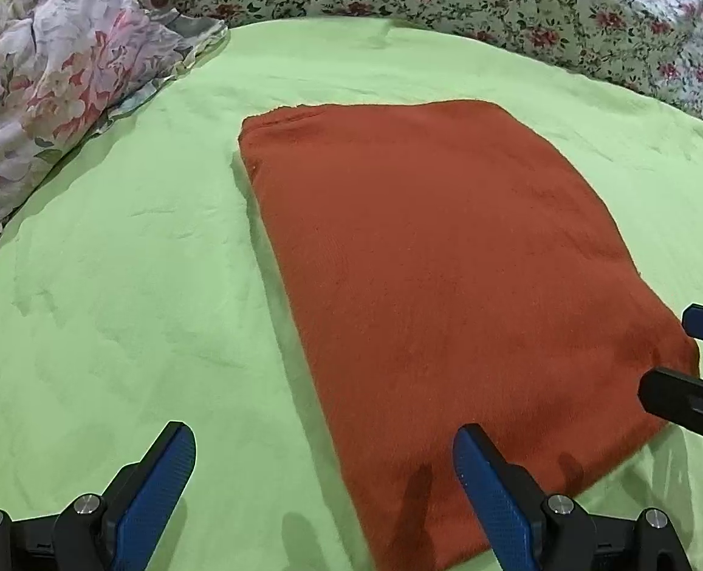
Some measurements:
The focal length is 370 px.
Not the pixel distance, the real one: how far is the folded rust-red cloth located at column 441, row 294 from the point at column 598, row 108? That's roughly 466 mm.
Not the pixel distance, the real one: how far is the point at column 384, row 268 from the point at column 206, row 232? That's roughly 132 mm.
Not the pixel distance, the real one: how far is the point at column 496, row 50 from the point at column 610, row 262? That's roughly 414 mm.
